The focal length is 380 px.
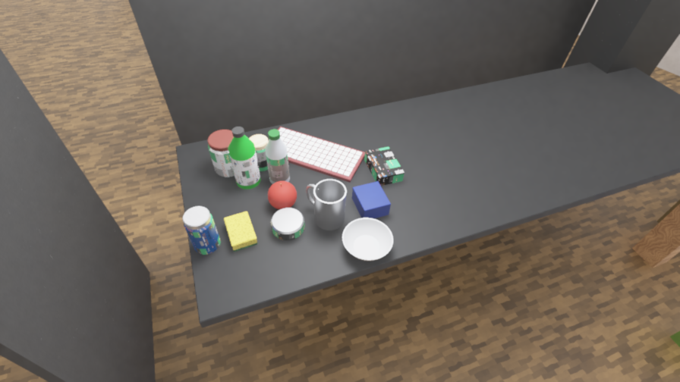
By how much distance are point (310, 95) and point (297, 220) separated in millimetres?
718

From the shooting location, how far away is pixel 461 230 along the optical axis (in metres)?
1.005

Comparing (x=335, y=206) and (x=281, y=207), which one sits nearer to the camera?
(x=335, y=206)

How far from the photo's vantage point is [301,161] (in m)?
1.142

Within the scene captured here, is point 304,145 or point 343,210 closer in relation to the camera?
point 343,210

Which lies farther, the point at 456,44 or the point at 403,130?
the point at 456,44

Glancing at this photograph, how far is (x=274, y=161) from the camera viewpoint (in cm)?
101.9

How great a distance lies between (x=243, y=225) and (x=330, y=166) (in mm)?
316

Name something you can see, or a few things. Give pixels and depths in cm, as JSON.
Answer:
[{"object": "box", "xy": [384, 166], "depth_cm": 110.6}, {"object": "bowl", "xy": [367, 239], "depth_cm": 97.3}, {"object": "bottle", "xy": [277, 158], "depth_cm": 101.2}]

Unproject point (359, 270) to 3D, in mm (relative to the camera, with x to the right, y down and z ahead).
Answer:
(47, 192, 916)

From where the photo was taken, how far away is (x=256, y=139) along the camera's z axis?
42.27 inches

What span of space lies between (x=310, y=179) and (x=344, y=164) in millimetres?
113

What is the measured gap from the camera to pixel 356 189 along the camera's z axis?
1030mm

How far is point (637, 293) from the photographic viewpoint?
160.0 cm

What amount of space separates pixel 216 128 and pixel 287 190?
63.9 cm

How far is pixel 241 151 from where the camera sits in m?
0.982

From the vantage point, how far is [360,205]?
3.281ft

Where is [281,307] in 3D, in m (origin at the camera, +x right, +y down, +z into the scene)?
(-0.230, 0.462, 1.511)
